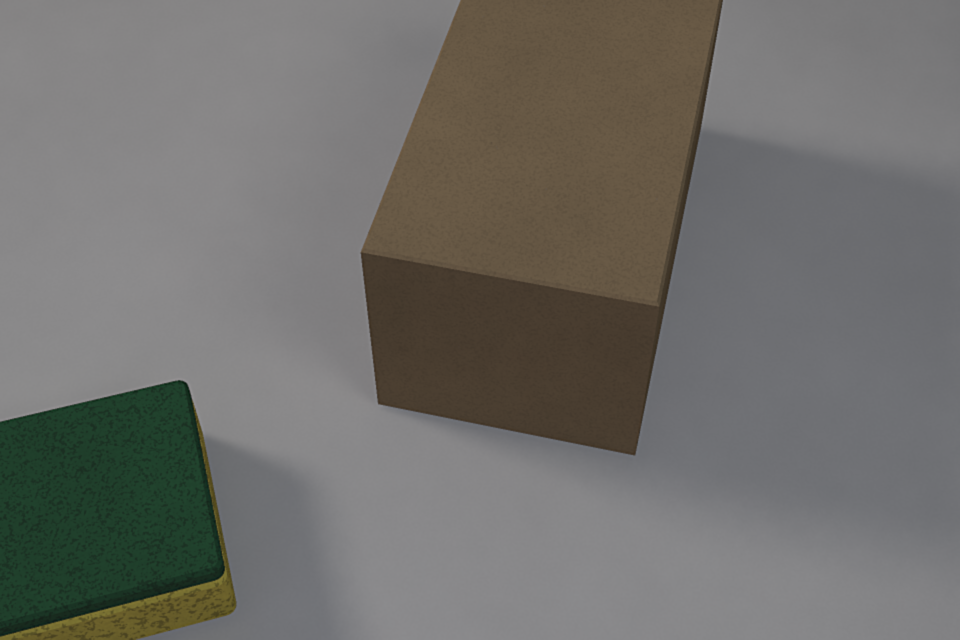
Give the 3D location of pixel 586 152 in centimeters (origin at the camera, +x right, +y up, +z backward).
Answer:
(2.8, 4.4, -34.9)

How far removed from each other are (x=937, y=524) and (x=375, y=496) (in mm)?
152

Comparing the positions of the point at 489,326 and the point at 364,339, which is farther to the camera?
the point at 364,339

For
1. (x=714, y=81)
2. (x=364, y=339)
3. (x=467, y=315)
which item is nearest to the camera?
(x=467, y=315)

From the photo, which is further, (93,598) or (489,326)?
(489,326)

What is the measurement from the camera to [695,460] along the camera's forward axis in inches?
14.53

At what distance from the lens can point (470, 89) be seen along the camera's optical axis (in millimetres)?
364

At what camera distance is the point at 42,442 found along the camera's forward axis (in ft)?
1.125

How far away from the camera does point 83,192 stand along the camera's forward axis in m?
0.434

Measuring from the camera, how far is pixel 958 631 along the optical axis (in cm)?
33.7

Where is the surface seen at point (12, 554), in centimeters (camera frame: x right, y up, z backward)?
(-11.4, -5.7, -32.3)

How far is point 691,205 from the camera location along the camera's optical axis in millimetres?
429

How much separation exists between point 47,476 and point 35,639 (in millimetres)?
41

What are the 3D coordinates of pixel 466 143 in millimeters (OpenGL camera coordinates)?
(-4, 47, -351)

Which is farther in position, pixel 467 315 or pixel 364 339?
pixel 364 339

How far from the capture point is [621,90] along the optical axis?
0.364 metres

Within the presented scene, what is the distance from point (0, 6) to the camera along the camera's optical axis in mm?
494

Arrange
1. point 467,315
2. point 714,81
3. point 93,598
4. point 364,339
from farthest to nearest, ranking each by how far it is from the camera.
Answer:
point 714,81, point 364,339, point 467,315, point 93,598

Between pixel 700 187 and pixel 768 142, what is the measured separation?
3.3 cm

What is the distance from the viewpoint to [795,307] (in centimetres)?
40.3

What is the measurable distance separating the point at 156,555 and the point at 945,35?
0.336 meters

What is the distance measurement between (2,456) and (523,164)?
0.154 metres

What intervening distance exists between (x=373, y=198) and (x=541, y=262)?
121 millimetres
